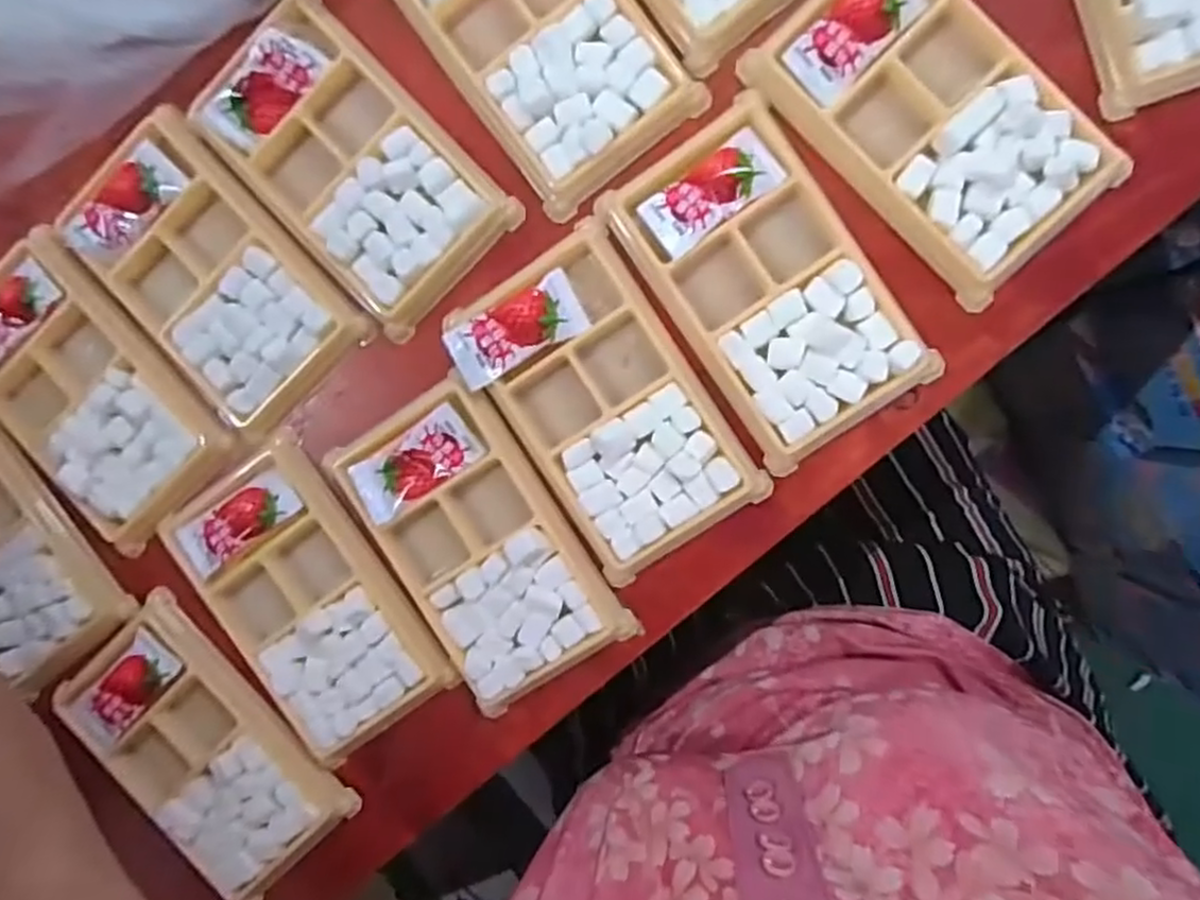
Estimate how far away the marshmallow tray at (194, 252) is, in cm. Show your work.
Edges: (104, 162), (311, 393)
Physical span ≈ 14.0 cm
Apparent span = √((311 − 104)² + (393 − 162)²) = 310 px
Focal length ≈ 740 px
Depth = focal length × physical span ÷ apparent span = 740 × 14.0 ÷ 310 = 33.4 cm
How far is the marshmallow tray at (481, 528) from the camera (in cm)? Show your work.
Edges: (395, 413), (561, 672)
Physical span ≈ 13.5 cm
Apparent span = √((561 − 395)² + (672 − 413)²) = 308 px
Depth = focal length × physical span ÷ apparent span = 740 × 13.5 ÷ 308 = 32.4 cm
